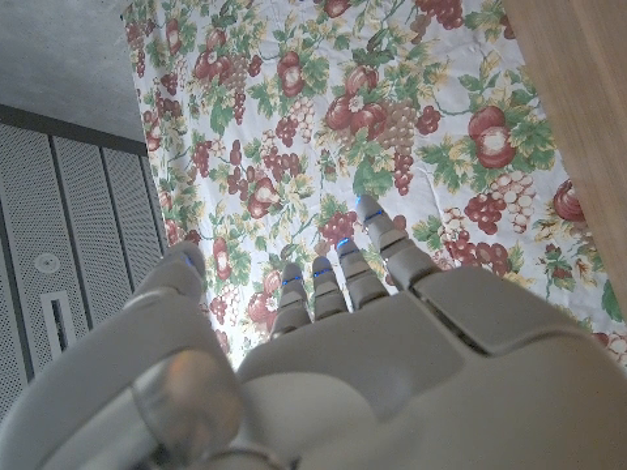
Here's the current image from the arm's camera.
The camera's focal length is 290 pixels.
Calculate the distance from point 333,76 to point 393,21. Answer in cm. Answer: I'd say 13.9 cm.
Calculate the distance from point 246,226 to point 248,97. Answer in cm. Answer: I'd say 28.0 cm.
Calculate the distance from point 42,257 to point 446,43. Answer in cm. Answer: I'd say 142.5 cm.
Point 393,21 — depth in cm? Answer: I'd estimate 55.3 cm.
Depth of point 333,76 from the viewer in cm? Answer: The camera is 60.2 cm from point 333,76.
